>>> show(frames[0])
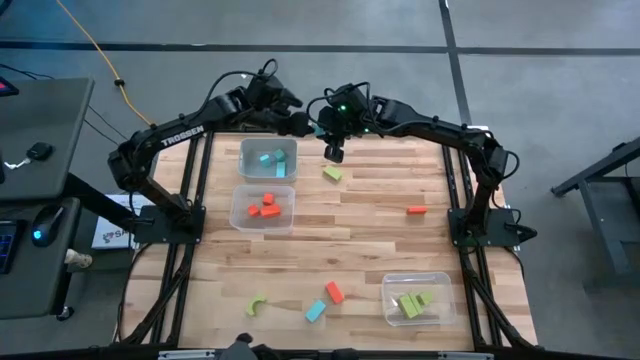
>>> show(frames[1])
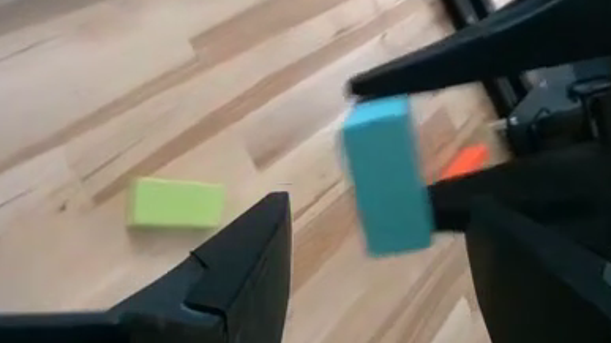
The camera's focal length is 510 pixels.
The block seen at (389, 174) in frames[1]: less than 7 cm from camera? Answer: No.
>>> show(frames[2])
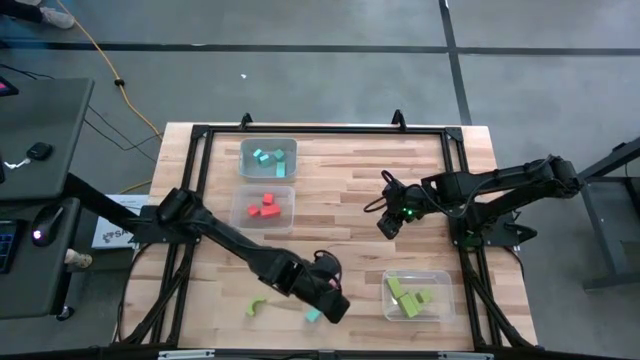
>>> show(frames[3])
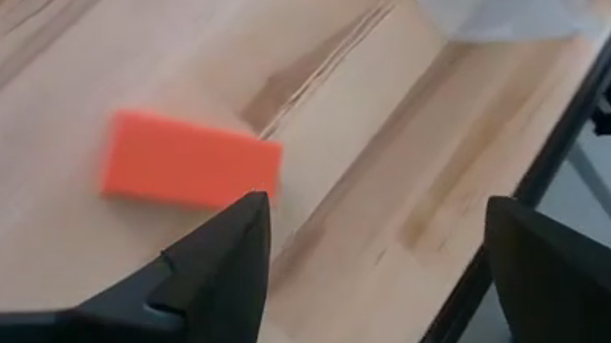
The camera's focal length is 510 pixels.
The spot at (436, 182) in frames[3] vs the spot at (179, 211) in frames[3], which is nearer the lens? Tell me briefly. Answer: The nearer one is the spot at (179, 211) in frames[3].
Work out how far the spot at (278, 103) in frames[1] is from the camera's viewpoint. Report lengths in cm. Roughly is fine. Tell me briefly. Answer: About 42 cm from the camera.
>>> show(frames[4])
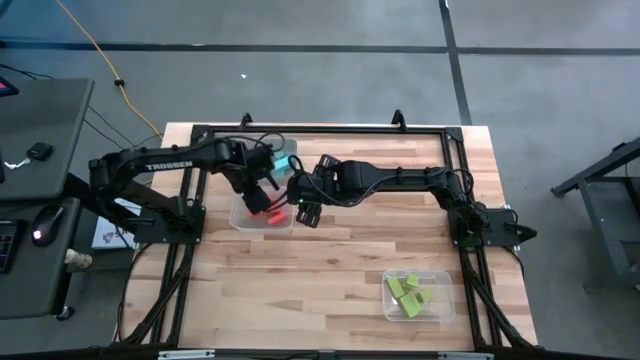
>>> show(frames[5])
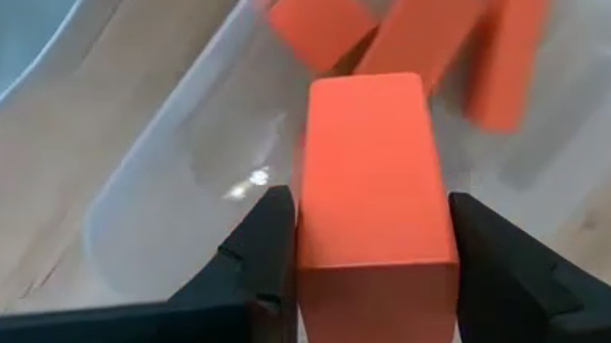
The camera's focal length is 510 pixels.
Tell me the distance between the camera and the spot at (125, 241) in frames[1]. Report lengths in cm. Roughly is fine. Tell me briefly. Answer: The spot at (125, 241) in frames[1] sits about 34 cm away.
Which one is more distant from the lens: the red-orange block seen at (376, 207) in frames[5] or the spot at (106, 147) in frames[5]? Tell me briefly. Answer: The spot at (106, 147) in frames[5], it's more distant.
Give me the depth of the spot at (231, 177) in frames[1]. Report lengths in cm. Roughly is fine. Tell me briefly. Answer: 39 cm.
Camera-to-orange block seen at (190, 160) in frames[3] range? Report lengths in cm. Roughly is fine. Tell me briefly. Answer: Estimated at 19 cm.
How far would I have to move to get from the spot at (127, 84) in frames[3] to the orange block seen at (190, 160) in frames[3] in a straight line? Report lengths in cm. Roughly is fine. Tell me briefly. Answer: Looks like 5 cm.
